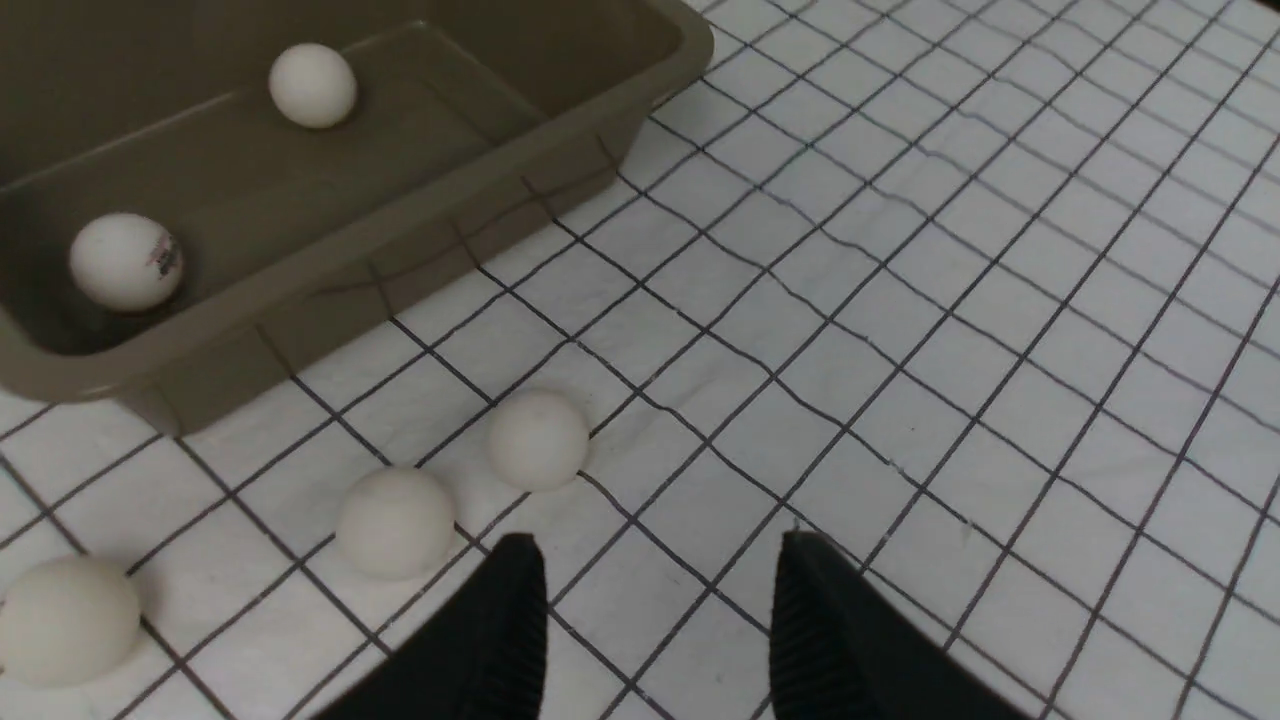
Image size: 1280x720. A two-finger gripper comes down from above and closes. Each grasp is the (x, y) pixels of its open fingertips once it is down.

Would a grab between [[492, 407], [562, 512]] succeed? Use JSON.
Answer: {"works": true}

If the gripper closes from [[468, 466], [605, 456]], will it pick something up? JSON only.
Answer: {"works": true}

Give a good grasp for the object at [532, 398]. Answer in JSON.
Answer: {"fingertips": [[470, 473], [596, 427]]}

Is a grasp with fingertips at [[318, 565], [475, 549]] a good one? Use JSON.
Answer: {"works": true}

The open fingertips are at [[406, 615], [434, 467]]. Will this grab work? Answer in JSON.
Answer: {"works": true}

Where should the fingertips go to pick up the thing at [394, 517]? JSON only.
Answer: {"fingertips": [[309, 556], [483, 516]]}

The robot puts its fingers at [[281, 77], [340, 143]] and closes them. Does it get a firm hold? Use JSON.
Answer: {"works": true}

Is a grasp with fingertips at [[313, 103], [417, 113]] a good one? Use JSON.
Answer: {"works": false, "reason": "finger_hits_object"}

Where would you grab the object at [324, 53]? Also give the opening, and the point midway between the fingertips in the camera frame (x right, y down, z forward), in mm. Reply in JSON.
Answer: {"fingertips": [[252, 112], [379, 101]], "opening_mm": 61, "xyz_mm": [-163, -133, 453]}

